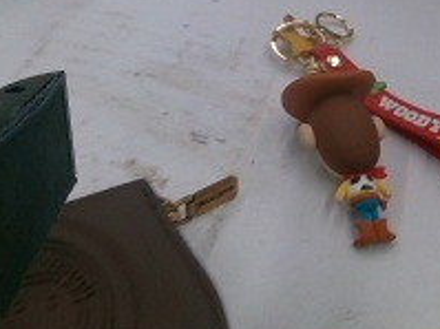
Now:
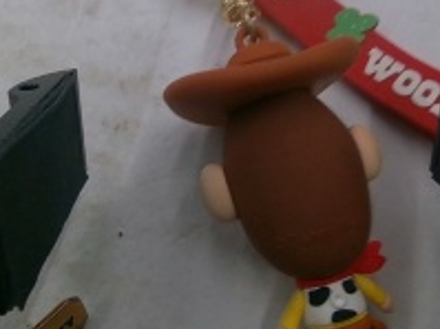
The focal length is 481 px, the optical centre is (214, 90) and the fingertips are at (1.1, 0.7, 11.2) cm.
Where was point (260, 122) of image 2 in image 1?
[329, 103]
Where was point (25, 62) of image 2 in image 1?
[200, 86]
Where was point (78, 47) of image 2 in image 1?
[227, 83]
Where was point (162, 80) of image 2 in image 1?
[272, 101]
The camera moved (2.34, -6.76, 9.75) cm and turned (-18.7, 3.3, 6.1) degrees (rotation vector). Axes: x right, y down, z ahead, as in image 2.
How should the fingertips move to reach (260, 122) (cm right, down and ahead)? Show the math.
In image 1: (329, 103)
Lens distortion: small
Corrected for the turn = (329, 103) rotated by (18.7, -3.3, -6.1) degrees = (297, -69)
Disparity in y = -69 − 122 = -191 px
Pixels from centre = -69 − 90 = -159 px
Depth = (focal length × move down − pixels from centre × move ahead) ÷ disparity = (481 × (-6.76) − (-159) × 9.75) ÷ (-191) = (-3251.56 − (-1550.25)) ÷ (-191) = -1701.31 ÷ (-191) = 8.9 cm
Right of the camera = (x − centre x) × depth ÷ focal length = (260 − 214) × 8.9 ÷ 481 = 0.9 cm
Down from the camera = (y − centre y) × depth ÷ focal length = (122 − 90) × 8.9 ÷ 481 = 0.6 cm
From the fingertips = (right, down, depth) − fingertips = (0.9, 0.6, 8.9) − (1.1, 0.7, 11.2) = (-0.2, -0.1, -2.3) cm
Would the fingertips close on that exact spot? yes
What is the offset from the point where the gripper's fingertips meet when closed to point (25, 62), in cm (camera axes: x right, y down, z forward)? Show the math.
In image 1: (200, 86)
Lens distortion: small
Corrected for the turn = (200, 86) rotated by (18.7, -3.3, -6.1) degrees = (161, -74)
Disparity in x = 161 − 25 = 136 px
Pixels from centre = 161 − 214 = -53 px
Depth = (focal length × move right − pixels from centre × move ahead) ÷ disparity = (481 × 2.34 − (-53) × 9.75) ÷ 136 = (1125.54 − (-516.75)) ÷ 136 = 1642.29 ÷ 136 = 12.1 cm
Right of the camera = (x − centre x) × depth ÷ focal length = (25 − 214) × 12.1 ÷ 481 = -4.8 cm
Down from the camera = (y − centre y) × depth ÷ focal length = (62 − 90) × 12.1 ÷ 481 = -0.7 cm
From the fingertips = (right, down, depth) − fingertips = (-4.8, -0.7, 12.1) − (1.1, 0.7, 11.2) = (-5.9, -1.4, 0.9) cm
Would the fingertips close on that exact spot? no
